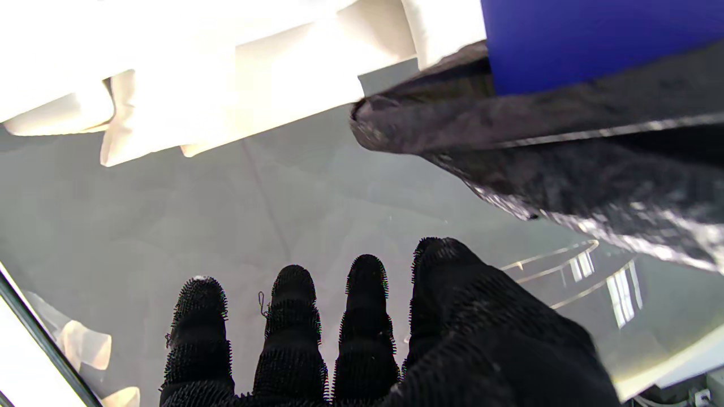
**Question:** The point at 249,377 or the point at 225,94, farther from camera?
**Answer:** The point at 249,377.

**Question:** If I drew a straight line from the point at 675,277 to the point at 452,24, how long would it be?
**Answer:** Around 0.796 m.

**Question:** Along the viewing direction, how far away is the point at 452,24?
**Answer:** Around 0.579 m.

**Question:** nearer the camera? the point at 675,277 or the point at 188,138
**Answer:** The point at 188,138.

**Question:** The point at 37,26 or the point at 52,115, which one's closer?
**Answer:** The point at 37,26.

